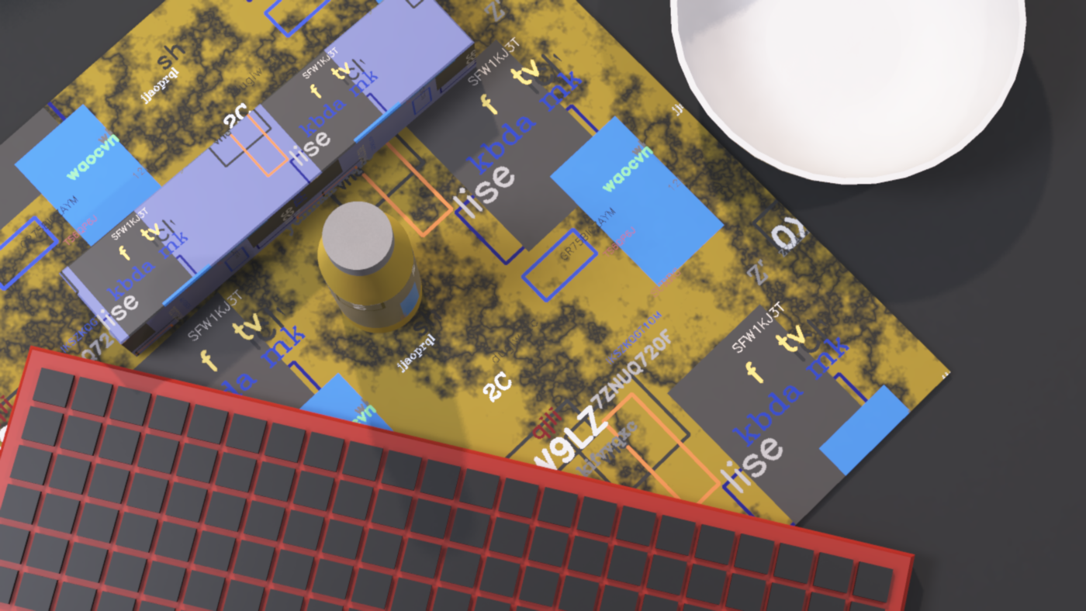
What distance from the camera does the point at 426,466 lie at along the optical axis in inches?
34.88

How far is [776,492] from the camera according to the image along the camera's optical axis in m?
0.902

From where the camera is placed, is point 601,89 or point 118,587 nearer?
point 118,587

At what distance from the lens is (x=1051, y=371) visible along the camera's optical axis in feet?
3.009

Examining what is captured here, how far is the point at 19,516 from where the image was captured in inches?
34.64

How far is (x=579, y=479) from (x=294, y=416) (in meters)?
0.139

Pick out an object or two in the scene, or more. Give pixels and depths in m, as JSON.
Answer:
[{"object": "box", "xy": [270, 169], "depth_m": 0.891}]

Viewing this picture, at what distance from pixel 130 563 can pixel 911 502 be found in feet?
1.224

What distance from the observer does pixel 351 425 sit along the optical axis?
0.892 meters

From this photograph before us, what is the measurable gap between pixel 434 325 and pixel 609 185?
0.366 ft

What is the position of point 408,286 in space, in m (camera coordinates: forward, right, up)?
(0.855, -0.061, 0.009)

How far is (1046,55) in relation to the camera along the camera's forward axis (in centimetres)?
94.8

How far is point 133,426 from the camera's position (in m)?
0.891

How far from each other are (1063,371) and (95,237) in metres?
0.481

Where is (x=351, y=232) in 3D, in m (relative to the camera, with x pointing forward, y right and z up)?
(0.799, -0.082, 0.031)

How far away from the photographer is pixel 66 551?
0.880m
